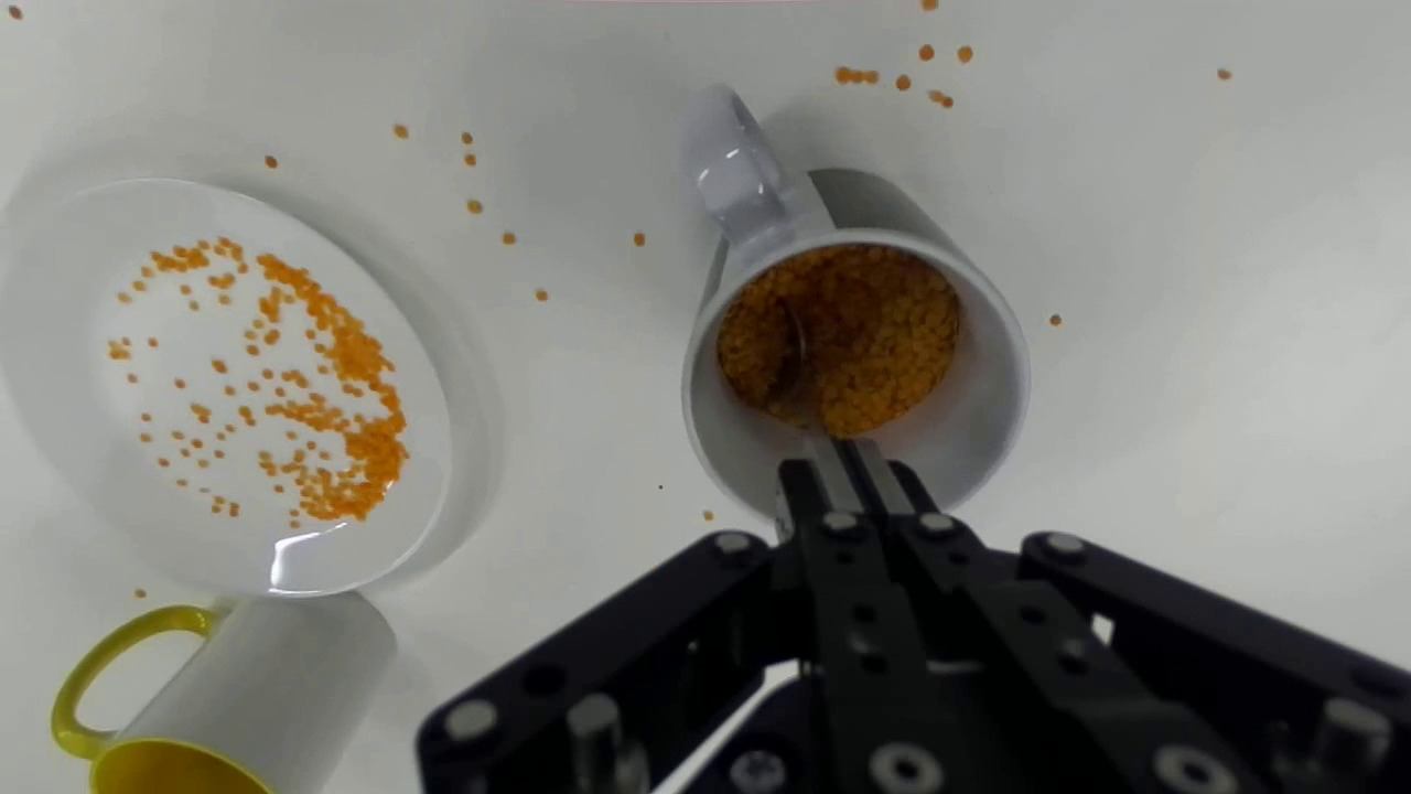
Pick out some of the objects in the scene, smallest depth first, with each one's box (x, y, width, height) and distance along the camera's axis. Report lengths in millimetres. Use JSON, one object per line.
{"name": "white plate", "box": [0, 180, 451, 416], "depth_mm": 326}
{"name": "white mug", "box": [51, 593, 345, 201], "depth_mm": 331}

